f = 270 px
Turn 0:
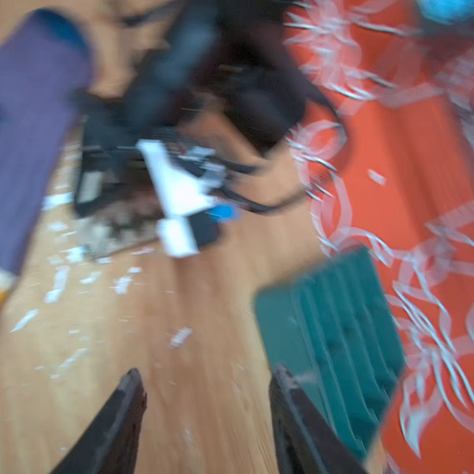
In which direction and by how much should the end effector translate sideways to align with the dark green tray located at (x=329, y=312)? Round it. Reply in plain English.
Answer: 0.20 m right to line up with the dark green tray located at (x=329, y=312).
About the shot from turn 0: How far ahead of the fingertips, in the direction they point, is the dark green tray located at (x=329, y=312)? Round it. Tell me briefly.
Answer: 0.26 m or so.
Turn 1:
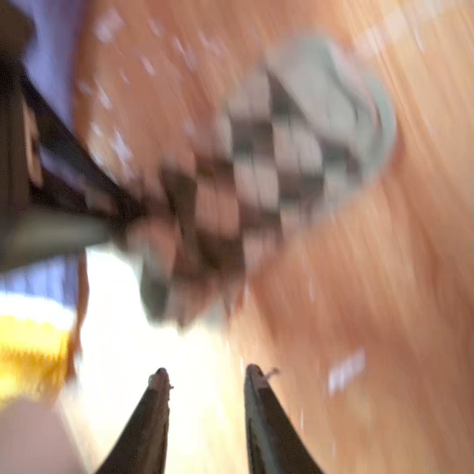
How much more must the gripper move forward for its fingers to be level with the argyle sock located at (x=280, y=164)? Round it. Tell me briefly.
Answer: The argyle sock located at (x=280, y=164): 0.10 m.
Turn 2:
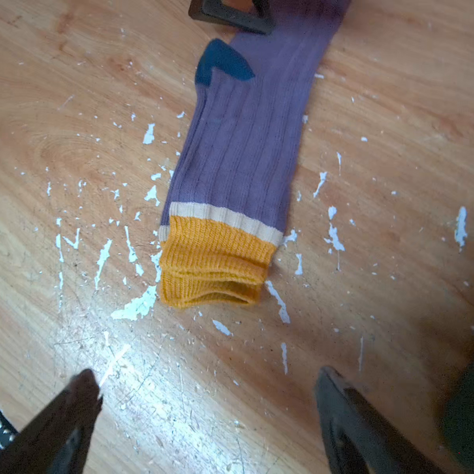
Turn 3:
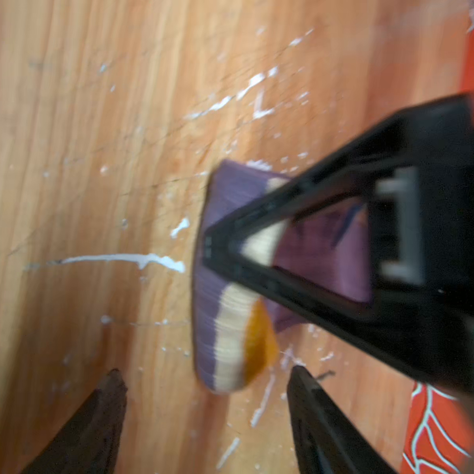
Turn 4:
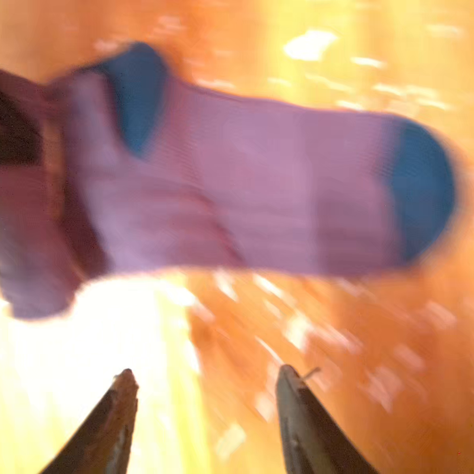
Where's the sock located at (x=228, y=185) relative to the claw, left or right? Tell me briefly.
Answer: Right, no doubt.
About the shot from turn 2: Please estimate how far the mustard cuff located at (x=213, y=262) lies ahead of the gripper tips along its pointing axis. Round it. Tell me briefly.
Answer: About 0.10 m.
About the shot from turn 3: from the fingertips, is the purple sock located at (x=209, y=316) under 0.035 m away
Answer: yes
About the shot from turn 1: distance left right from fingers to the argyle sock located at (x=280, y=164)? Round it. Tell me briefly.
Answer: For the argyle sock located at (x=280, y=164): 0.05 m right.
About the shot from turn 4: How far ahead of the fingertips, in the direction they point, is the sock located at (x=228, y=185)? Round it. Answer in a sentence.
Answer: The sock located at (x=228, y=185) is 0.07 m ahead.
